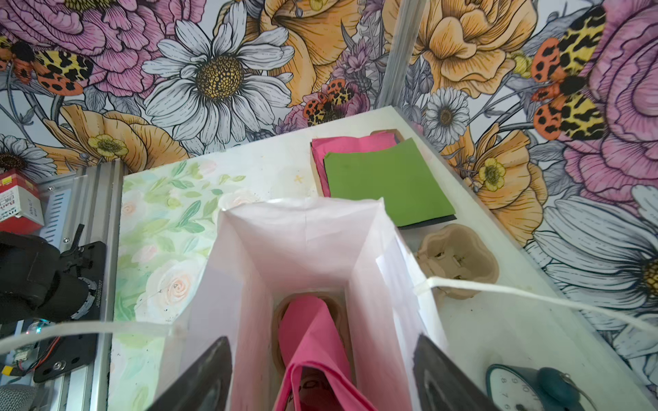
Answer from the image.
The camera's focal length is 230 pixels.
- Euclidean distance the spot at pixel (558, 147) to the bag at (306, 249): 44 cm.
- the spot at pixel (240, 398) to the spot at pixel (581, 184) dist: 52 cm.
- true distance the spot at pixel (480, 178) to the spot at pixel (525, 59): 21 cm.
- the bag at (306, 249) depth: 22 cm.
- the spot at pixel (581, 184) observed depth: 35 cm.
- nearest pick (the spot at pixel (558, 147), the spot at pixel (240, 398)): The spot at pixel (240, 398).
